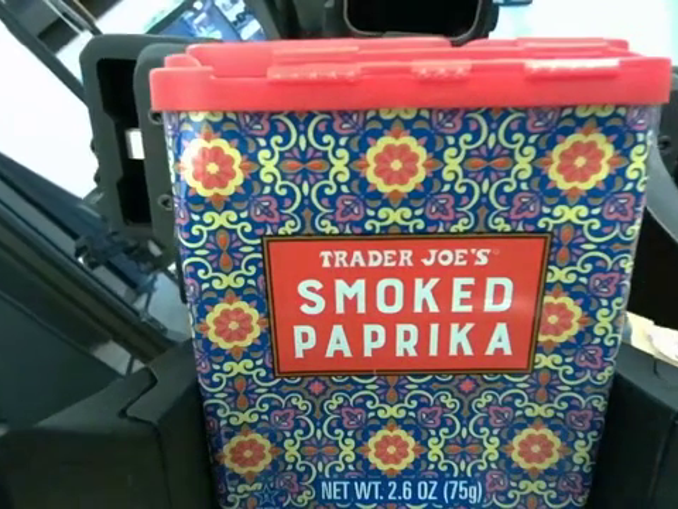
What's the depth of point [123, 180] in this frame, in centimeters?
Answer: Roughly 14.6 cm from the viewpoint.
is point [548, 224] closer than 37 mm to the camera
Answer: no
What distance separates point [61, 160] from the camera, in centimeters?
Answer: Roughly 281.8 cm.
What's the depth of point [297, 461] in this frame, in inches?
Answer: That's 2.9 in.
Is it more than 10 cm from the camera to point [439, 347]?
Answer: no
